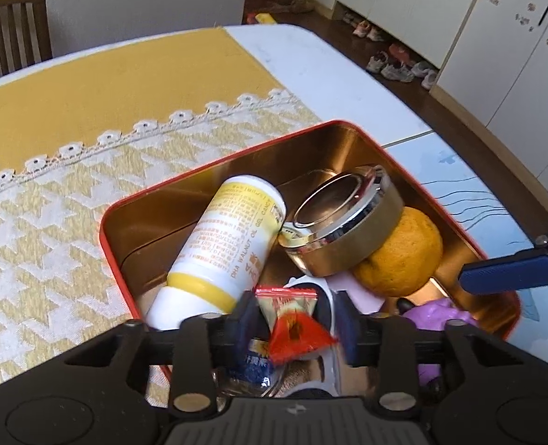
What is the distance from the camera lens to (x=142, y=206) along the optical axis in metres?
0.18

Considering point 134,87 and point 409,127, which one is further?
point 409,127

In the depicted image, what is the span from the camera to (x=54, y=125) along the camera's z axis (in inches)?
10.69

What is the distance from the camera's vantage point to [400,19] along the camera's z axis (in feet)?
5.75

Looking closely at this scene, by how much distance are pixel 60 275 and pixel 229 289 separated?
0.13 meters

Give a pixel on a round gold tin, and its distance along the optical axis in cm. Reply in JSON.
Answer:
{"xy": [346, 227], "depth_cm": 17.3}

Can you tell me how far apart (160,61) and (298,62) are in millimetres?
162

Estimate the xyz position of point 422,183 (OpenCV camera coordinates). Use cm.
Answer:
(13.7, -3.6, 30.3)

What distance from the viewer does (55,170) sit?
0.802 feet

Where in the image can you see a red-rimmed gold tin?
(224, 156)

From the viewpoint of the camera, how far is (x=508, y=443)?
0.126ft

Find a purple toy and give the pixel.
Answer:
(440,316)

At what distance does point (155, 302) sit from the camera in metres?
0.16

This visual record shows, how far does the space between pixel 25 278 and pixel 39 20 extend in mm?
758

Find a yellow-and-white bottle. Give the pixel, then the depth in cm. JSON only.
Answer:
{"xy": [224, 250], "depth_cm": 17.2}

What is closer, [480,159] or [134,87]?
[134,87]

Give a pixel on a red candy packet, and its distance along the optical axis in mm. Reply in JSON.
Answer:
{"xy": [295, 320], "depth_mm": 134}

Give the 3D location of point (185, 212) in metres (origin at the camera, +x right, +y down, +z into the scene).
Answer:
(-0.053, -0.006, 0.207)

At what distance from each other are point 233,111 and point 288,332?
23.8cm

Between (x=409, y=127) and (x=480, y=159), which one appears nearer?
(x=409, y=127)

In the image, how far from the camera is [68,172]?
24.6cm

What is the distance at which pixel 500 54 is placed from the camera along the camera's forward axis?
4.345ft
